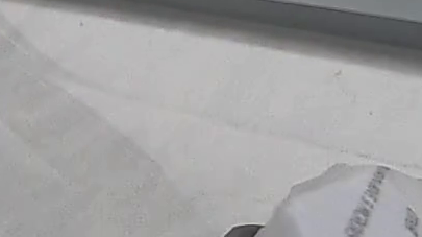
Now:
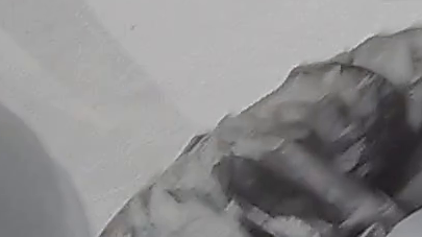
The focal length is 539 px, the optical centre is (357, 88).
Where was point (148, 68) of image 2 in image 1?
[155, 232]
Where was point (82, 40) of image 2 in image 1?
[92, 198]
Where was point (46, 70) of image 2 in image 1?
[60, 226]
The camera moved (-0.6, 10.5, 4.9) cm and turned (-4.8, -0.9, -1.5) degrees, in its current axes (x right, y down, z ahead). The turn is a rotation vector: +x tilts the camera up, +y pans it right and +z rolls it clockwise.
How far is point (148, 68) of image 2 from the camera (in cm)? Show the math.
Same point in image 1: (155, 232)
Lens distortion: too large to triangulate
Estimated depth ≈ 43.6 cm
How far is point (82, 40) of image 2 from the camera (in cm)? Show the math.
Same point in image 1: (92, 198)
Lens distortion: too large to triangulate
Estimated depth ≈ 46.3 cm
